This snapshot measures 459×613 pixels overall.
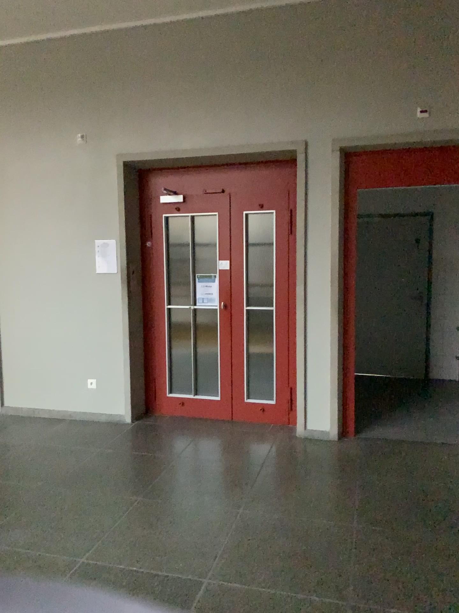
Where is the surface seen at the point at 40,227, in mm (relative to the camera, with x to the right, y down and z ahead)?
(-1800, -691, 4855)

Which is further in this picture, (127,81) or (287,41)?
(127,81)

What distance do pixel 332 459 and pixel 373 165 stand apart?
92.1 inches

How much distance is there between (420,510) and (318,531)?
693 mm

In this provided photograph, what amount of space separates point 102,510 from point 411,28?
4.03 metres

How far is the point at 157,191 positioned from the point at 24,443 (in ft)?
8.15

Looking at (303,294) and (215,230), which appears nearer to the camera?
(303,294)

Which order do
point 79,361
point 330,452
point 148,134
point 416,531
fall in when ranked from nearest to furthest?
1. point 416,531
2. point 330,452
3. point 148,134
4. point 79,361

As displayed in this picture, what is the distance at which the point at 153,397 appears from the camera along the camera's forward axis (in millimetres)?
4867

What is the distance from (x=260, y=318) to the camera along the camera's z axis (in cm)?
470

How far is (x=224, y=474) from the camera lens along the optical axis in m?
3.57

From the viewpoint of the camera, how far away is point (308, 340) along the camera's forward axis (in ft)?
14.0

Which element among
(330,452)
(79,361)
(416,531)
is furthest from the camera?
(79,361)

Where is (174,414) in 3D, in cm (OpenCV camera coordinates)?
(-52, 110, 487)

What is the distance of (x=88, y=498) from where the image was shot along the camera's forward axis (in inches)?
127

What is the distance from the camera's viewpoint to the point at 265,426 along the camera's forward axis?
15.0ft

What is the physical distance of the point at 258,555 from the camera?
2607 millimetres

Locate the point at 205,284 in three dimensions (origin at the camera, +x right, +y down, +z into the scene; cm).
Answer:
(-22, -14, 479)

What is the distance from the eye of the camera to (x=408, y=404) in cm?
500

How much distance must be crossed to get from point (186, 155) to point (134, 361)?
1.93 meters

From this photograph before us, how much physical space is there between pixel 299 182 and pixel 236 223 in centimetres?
72

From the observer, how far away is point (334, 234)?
420 cm
